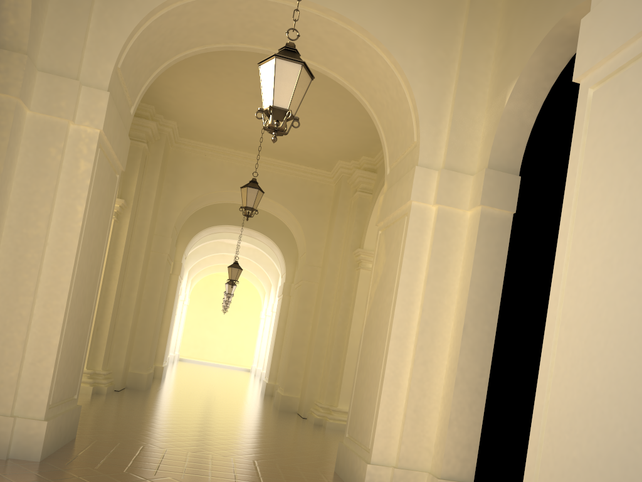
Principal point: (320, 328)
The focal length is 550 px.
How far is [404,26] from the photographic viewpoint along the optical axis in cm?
662

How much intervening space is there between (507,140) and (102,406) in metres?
8.19

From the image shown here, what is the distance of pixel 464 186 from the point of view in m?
6.57

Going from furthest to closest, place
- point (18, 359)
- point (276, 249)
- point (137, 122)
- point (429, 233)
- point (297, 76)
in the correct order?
point (276, 249) → point (137, 122) → point (429, 233) → point (18, 359) → point (297, 76)

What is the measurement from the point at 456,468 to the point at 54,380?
452cm

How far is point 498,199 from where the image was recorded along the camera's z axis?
20.7ft

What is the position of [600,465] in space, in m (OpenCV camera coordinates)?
(1.41, 0.69, 2.78)

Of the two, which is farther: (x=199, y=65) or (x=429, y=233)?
(x=199, y=65)

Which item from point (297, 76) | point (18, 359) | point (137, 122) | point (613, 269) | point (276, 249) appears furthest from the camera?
point (276, 249)

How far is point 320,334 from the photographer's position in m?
14.0

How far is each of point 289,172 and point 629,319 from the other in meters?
13.0

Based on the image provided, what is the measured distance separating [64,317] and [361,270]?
26.9 feet

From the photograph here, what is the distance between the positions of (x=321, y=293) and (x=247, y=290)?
2755 centimetres

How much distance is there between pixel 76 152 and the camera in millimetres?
5887

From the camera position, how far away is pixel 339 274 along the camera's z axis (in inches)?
549

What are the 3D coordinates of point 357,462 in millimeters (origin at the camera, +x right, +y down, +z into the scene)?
(445, 1648, 6781)

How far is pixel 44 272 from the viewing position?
580cm

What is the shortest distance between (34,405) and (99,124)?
3.07 meters

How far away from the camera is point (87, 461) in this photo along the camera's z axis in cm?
604

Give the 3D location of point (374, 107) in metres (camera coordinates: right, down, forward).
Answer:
(0.75, -3.11, 7.71)

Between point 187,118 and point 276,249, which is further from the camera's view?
point 276,249

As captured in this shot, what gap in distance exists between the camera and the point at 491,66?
6.72m

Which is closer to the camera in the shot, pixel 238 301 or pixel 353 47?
pixel 353 47
